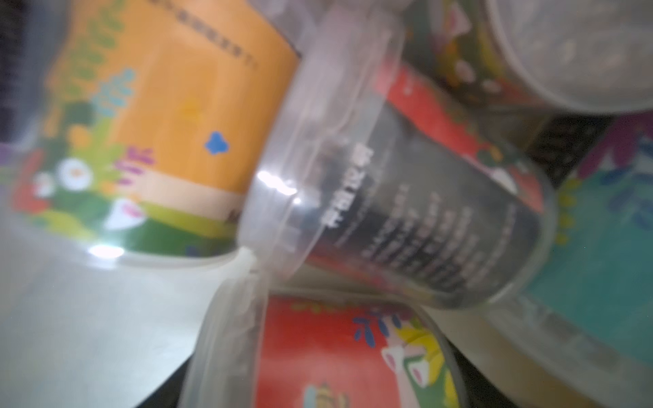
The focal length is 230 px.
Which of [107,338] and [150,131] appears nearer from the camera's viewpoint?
[150,131]

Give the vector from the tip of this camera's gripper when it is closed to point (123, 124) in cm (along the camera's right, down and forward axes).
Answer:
(-4.0, -6.5, -5.1)

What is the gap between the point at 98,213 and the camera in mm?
47

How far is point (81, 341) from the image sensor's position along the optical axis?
0.112 meters

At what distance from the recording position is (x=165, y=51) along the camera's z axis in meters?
0.044

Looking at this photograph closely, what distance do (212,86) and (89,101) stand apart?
0.023m

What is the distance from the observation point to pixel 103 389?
0.117 metres

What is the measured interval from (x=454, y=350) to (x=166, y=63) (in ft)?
0.349

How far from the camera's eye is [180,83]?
45mm

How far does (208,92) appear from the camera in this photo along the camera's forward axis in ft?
0.151

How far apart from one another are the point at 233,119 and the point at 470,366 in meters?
0.091

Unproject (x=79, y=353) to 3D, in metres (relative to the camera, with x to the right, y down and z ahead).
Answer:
(-0.122, 0.070, 0.113)

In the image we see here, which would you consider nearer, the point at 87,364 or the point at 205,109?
the point at 205,109

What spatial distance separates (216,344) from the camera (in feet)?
0.218

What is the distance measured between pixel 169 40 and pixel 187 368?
7.9 cm

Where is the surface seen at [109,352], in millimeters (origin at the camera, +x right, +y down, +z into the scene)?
(-108, 70, 114)

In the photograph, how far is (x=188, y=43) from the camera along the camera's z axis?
44mm

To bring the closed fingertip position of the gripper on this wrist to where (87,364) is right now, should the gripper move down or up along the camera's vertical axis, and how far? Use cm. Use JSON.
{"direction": "down", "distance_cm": 2.5}

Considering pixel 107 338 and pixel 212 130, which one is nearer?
pixel 212 130

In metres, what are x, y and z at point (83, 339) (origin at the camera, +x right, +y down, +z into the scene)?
(-0.119, 0.063, 0.112)

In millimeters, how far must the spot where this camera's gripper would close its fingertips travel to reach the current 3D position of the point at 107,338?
110

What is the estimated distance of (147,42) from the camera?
1.71 inches

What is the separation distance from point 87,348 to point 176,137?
0.136m

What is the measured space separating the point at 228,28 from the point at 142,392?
162 mm
